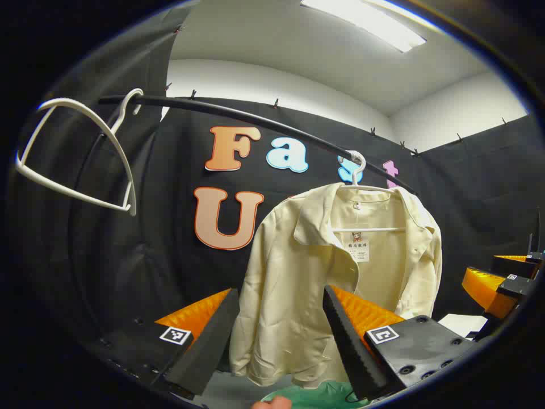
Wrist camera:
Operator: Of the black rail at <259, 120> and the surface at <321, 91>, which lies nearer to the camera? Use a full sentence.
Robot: Of the black rail at <259, 120> and the surface at <321, 91>, the lower depth value goes to the black rail at <259, 120>.
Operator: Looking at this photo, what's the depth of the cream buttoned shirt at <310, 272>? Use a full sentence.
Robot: Along the camera's viewing axis, the cream buttoned shirt at <310, 272> is 31.9 centimetres out.
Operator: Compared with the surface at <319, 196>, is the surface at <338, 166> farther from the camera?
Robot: Yes
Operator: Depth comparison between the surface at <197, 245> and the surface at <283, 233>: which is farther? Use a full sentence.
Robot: Of the two, the surface at <197, 245> and the surface at <283, 233>, the farther is the surface at <197, 245>.
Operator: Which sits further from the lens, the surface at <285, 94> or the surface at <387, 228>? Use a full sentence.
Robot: Checking the surface at <387, 228> against the surface at <285, 94>, the farther from the camera turns out to be the surface at <285, 94>.
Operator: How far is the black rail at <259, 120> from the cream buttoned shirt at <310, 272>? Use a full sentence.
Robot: The distance separating the black rail at <259, 120> and the cream buttoned shirt at <310, 272> is roughly 32.0 centimetres.
